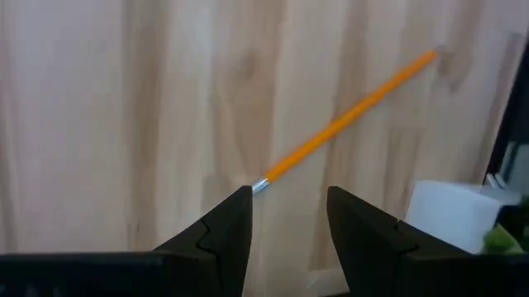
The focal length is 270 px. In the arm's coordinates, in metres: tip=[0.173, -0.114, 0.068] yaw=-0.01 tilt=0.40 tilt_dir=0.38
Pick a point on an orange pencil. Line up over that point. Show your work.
Orange pencil: at (347, 121)
Where the gripper would land: (244, 161)
Offset right in the image ≈ 0.075 m
Offset up in the image ≈ 0.023 m
Image right, in the arm's axes = (cos(yaw), sin(yaw)) = (cos(-0.01), sin(-0.01)) = (1.000, -0.010)
Image up, in the arm's axes = (-sin(yaw), cos(yaw)) = (0.010, 1.000)
Move = offset right × image right + offset up × image up = 0.075 × (1.000, -0.010) + 0.023 × (0.010, 1.000) = (0.075, 0.022) m
Target = tip + move = (0.173, -0.114) + (0.075, 0.022) = (0.248, -0.092) m
Distance to move = √(0.075² + 0.022²) = 0.078 m
Already lined up (within 0.02 m)? 0.078 ≥ 0.02, so no
